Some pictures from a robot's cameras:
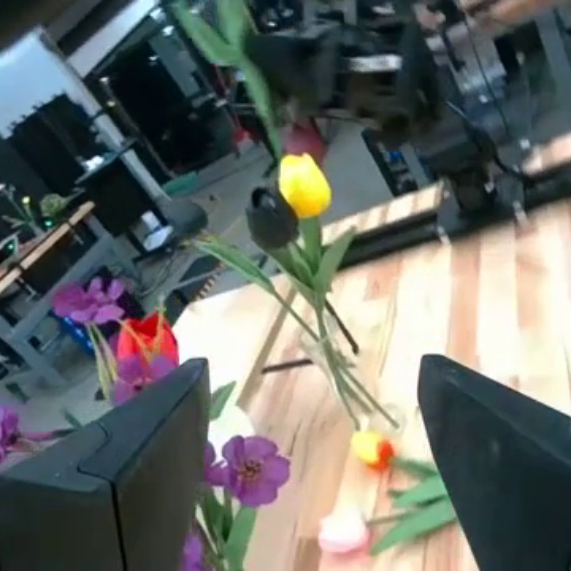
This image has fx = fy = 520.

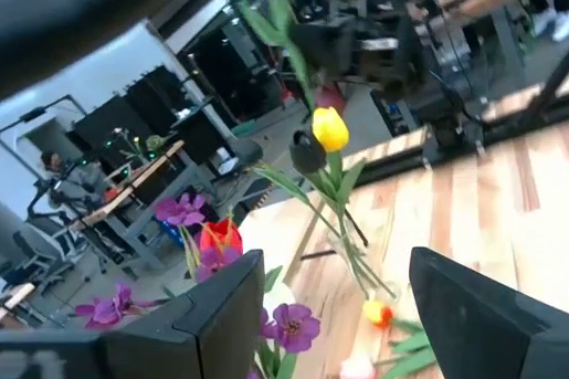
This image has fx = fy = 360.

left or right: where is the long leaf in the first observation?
Right.

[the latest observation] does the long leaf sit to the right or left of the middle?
Right.

